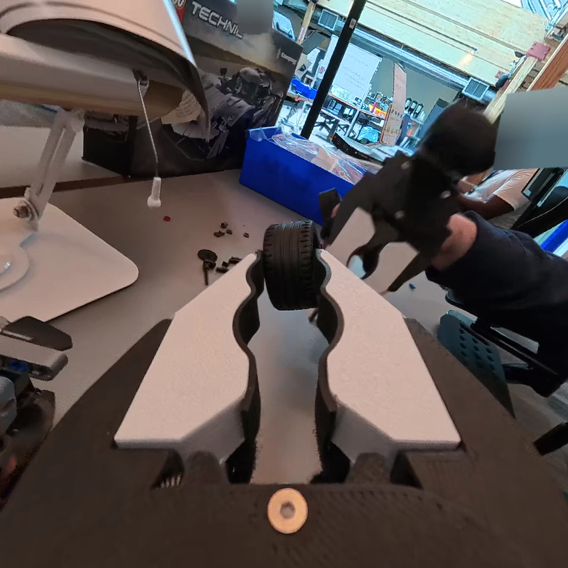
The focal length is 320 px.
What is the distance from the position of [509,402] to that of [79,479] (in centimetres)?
46.6

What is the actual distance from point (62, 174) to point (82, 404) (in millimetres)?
466

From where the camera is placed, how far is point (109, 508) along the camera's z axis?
53 millimetres

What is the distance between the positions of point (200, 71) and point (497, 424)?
1.865 ft

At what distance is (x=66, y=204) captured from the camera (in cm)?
38.2

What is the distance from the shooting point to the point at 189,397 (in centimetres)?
7.1

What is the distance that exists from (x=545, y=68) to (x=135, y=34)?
427.8cm

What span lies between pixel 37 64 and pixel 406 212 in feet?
0.84

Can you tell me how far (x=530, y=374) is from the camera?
1.454 feet

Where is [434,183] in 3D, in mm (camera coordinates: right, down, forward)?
(125, -83, 263)

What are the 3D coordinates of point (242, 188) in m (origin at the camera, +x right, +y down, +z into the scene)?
(-0.082, -0.190, 0.645)

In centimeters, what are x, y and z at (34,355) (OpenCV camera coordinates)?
(-8.3, 2.4, 11.0)

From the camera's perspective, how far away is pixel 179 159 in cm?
55.7

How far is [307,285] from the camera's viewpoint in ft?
0.47

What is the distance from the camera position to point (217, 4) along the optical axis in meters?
0.45

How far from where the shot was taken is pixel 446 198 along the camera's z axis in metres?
0.26

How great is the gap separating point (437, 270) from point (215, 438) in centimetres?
37.3

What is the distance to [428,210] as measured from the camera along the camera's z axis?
0.858ft
